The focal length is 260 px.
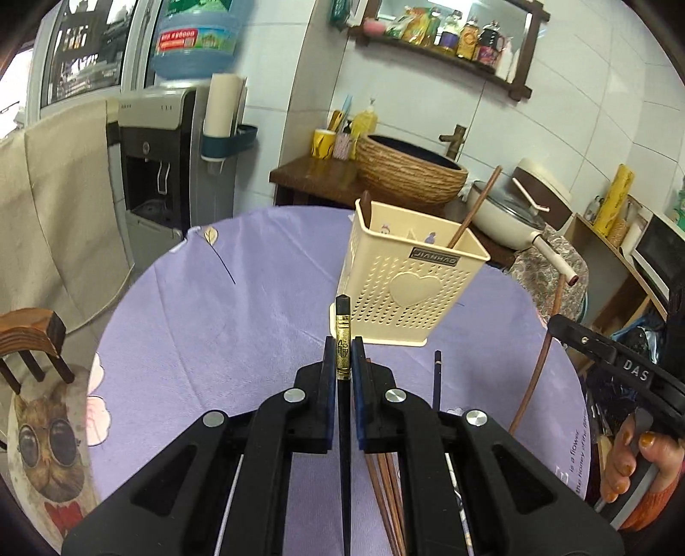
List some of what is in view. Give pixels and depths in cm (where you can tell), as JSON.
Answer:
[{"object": "cat cushion", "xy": [47, 453]}, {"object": "purple tablecloth", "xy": [214, 342], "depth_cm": 26.4}, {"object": "wooden chair", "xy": [30, 342]}, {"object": "woven basin", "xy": [411, 175], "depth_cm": 66.6}, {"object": "black chopstick", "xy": [343, 317], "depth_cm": 13.4}, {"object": "water dispenser", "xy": [159, 171]}]

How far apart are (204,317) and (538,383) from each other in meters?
0.488

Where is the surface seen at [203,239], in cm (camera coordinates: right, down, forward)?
(-22.8, -6.1, 38.7)

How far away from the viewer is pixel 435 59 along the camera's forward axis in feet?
2.416

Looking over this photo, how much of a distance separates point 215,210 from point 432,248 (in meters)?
0.785

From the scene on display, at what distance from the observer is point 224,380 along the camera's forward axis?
0.771 ft

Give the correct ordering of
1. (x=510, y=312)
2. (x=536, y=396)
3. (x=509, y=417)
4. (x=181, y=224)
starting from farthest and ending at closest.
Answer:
1. (x=181, y=224)
2. (x=510, y=312)
3. (x=536, y=396)
4. (x=509, y=417)

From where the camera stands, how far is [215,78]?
43.5cm

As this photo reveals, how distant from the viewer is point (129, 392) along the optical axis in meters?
0.183

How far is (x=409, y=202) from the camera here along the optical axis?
0.738 m

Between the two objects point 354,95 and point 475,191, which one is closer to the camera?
point 475,191

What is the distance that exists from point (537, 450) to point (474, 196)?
693mm

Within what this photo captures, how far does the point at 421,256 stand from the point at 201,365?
24.9cm

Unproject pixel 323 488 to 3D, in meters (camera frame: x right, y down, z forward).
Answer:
(-0.017, 0.187, 0.176)

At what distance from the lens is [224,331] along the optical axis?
0.280m

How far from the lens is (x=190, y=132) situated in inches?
19.90

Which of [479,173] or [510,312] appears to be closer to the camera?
[510,312]

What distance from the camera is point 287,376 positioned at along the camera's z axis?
0.260m
